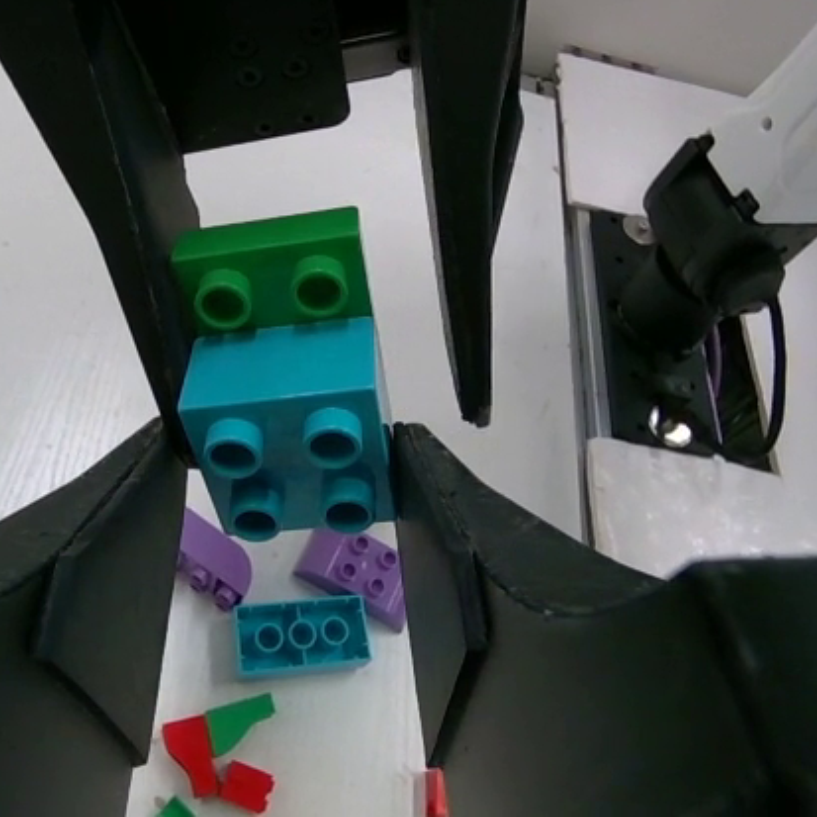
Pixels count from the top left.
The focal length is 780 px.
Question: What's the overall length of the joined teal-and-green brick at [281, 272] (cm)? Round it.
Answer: 3 centimeters.

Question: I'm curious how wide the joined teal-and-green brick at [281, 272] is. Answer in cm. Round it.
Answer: 2 centimeters.

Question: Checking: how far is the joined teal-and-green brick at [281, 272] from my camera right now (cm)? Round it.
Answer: 13 centimeters.

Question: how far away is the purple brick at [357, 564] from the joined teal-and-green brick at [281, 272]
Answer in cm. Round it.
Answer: 29 centimeters.

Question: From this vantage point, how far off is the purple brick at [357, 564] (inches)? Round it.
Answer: 16 inches.

